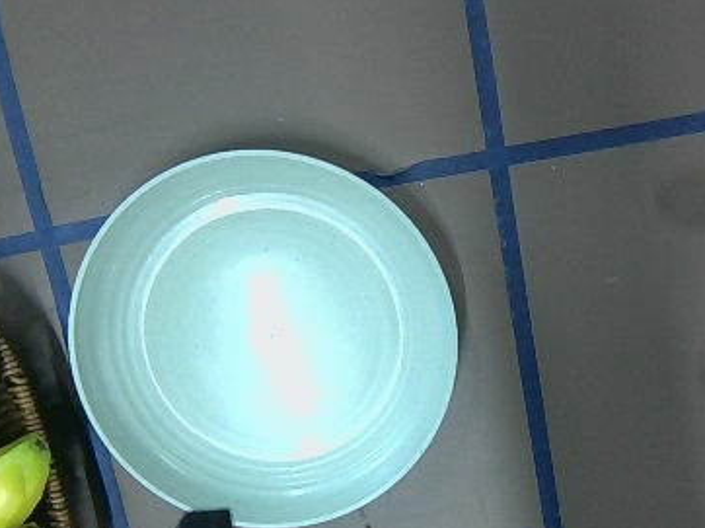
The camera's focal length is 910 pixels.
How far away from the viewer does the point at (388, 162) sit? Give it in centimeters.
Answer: The point at (388, 162) sits about 46.9 cm away.
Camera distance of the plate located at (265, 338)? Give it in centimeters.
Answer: About 48.3 cm from the camera.
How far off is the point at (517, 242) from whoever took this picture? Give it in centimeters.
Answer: Roughly 47.0 cm.
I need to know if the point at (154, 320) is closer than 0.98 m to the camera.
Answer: Yes
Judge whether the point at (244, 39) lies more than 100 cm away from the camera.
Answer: No
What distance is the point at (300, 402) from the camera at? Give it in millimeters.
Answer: 485 mm.
